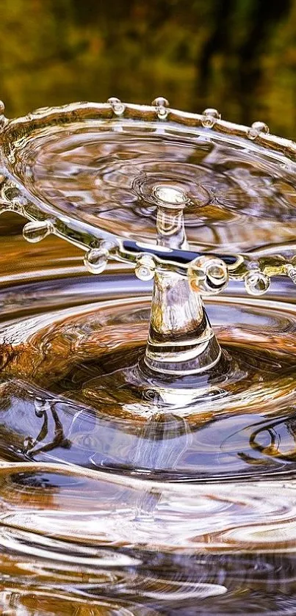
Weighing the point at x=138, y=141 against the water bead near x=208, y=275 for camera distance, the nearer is the water bead near x=208, y=275.
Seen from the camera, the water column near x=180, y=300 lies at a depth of 0.167 m.
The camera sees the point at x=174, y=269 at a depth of 0.144 m.
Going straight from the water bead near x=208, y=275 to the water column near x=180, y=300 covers 0.026 m.
